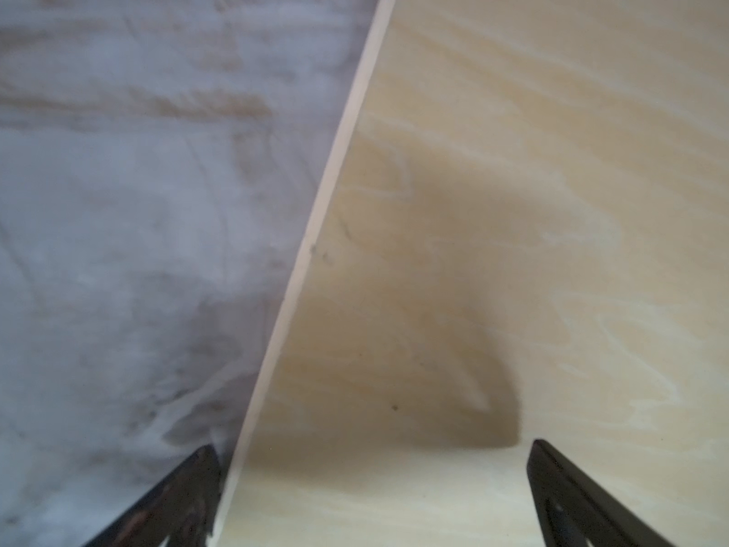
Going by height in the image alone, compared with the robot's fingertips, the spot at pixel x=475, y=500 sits lower.
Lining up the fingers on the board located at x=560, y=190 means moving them 0.05 metres right and 0.07 metres up.
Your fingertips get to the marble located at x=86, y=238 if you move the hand 0.07 metres left, 0.06 metres up and 0.01 metres forward.
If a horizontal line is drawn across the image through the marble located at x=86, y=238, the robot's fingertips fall below it.
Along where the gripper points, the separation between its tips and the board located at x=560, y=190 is 0.03 metres.
